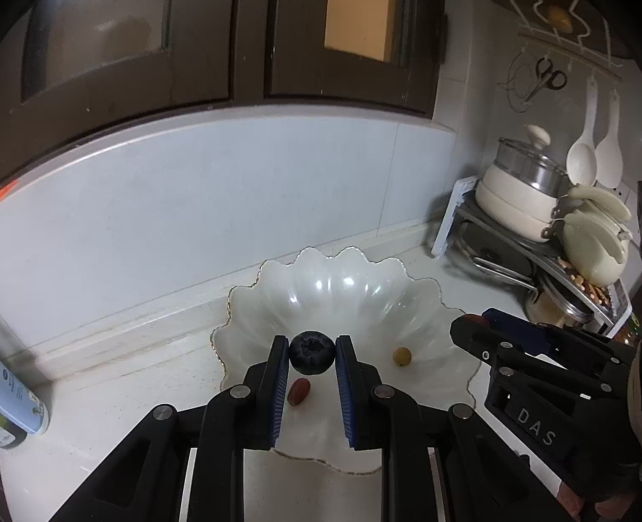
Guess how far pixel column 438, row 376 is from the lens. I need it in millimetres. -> roughly 255 millimetres
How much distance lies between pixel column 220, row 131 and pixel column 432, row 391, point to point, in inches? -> roughly 13.8 inches
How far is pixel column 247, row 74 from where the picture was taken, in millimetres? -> roughly 242 millimetres
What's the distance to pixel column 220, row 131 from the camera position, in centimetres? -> roughly 21.3 centimetres
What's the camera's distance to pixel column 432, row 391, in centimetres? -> roughly 24.5 centimetres
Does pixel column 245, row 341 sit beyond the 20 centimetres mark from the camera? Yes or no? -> yes
